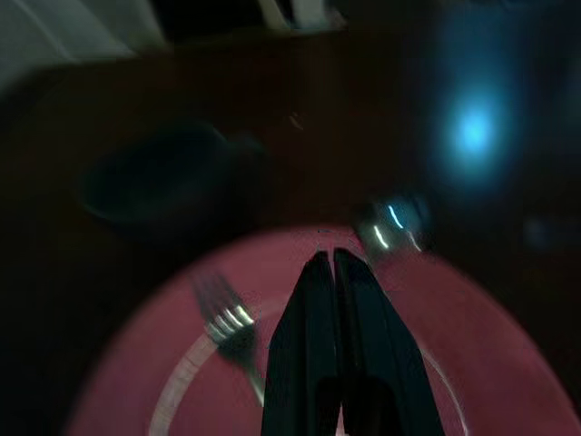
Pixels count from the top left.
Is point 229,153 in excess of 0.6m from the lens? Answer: No.
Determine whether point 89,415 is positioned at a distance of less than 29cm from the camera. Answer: Yes.
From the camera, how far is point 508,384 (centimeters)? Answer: Roughly 15.0cm from the viewpoint.
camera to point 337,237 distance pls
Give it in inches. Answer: That's 8.0in.
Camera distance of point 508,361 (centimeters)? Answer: Point 508,361 sits about 15.4cm away.
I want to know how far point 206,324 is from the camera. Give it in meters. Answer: It's roughly 0.193m from the lens.
